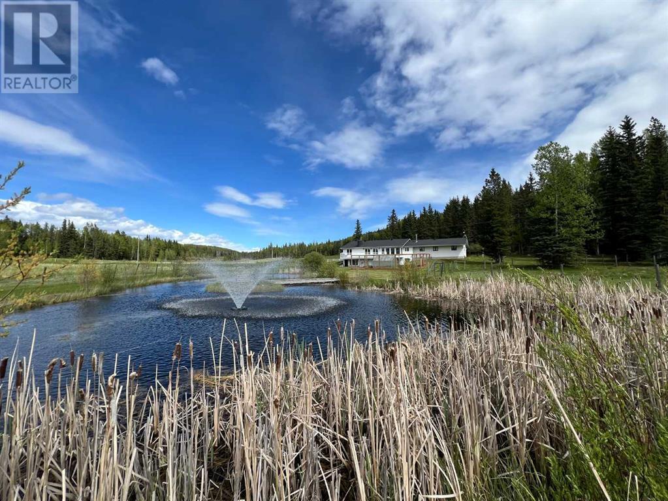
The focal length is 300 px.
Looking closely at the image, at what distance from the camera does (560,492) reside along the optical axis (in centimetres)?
182

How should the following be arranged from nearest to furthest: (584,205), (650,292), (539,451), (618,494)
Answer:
(618,494)
(539,451)
(650,292)
(584,205)

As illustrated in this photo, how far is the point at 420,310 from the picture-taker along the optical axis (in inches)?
653

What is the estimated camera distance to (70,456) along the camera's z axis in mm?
3035

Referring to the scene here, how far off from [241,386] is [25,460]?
7.52ft

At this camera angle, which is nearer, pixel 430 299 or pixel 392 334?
pixel 392 334

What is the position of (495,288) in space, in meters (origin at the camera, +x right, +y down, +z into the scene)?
(8.83, 2.06, 16.56)

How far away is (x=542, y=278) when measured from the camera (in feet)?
14.9

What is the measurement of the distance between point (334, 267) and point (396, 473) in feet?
118

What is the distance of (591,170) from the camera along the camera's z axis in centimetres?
4681

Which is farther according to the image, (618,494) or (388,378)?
(388,378)

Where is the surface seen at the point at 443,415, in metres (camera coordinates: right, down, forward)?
(1.11, 1.69, 3.09)

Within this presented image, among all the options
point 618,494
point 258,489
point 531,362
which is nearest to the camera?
point 618,494

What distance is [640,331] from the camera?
3975 mm

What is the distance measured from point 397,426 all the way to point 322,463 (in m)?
1.79

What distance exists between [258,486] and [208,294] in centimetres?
2595

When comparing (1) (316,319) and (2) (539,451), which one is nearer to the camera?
(2) (539,451)

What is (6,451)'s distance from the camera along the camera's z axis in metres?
2.52

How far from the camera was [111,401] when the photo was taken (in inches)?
87.0

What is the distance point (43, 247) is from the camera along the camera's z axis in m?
3.44

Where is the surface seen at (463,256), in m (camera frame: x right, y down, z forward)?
(25.61, 1.10, 59.91)

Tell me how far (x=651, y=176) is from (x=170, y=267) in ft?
210

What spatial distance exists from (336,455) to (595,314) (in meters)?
4.71
